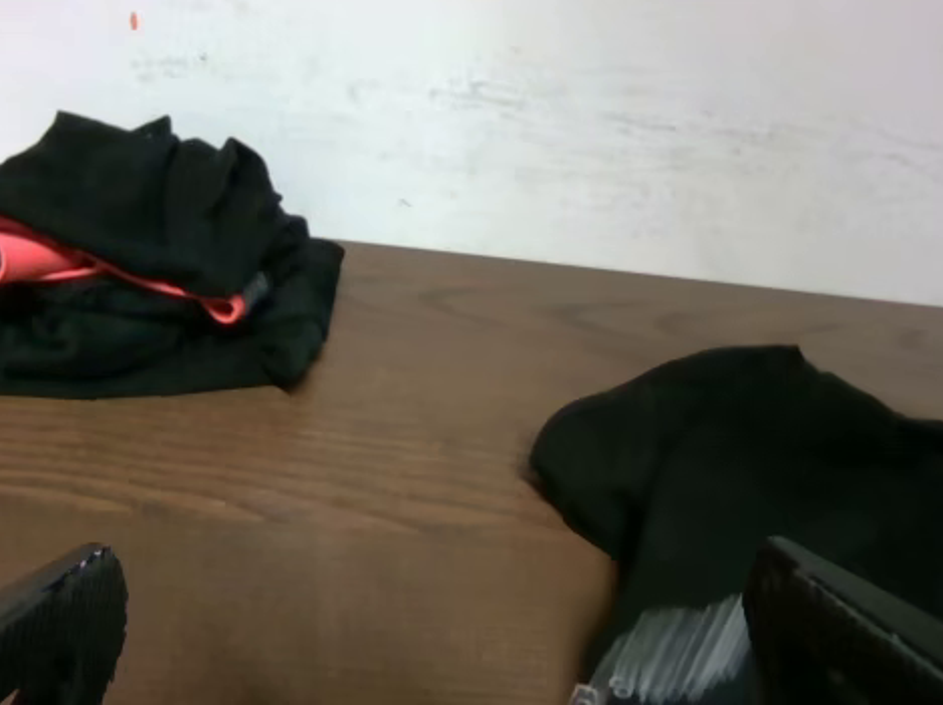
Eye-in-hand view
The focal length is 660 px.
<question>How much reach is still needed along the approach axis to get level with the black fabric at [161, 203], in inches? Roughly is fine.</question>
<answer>12 inches</answer>
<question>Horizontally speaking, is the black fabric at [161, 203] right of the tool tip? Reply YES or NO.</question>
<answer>NO</answer>
